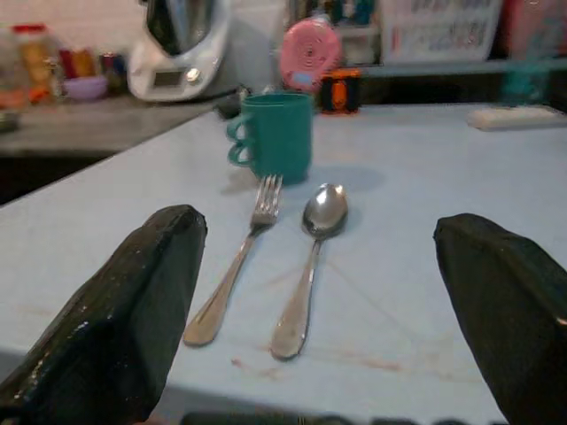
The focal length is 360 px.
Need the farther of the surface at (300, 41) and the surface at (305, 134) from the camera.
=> The surface at (300, 41) is further away.
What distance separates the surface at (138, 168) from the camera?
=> 51.0 centimeters.
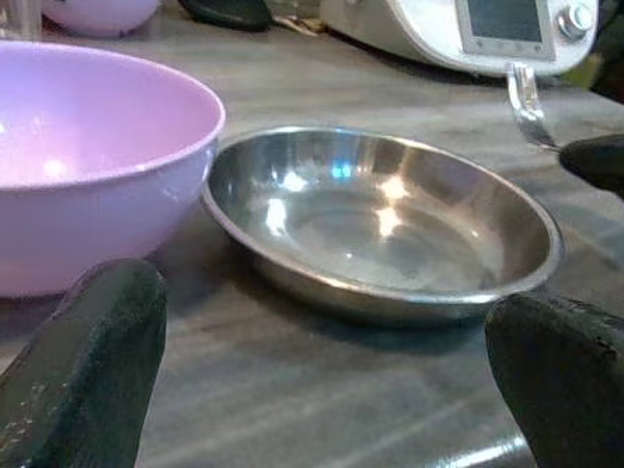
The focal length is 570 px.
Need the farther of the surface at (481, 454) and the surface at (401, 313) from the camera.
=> The surface at (401, 313) is further away.
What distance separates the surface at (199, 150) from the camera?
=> 17.7 centimeters.
